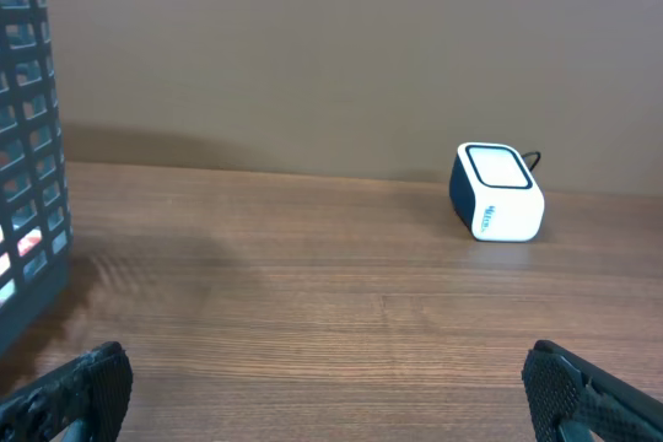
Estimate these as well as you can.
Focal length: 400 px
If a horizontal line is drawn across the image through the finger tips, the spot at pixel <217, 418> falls below it.
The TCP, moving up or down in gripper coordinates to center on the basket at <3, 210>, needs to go 0.036 m down.
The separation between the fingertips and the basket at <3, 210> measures 0.277 m.
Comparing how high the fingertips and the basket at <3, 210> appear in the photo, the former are lower.
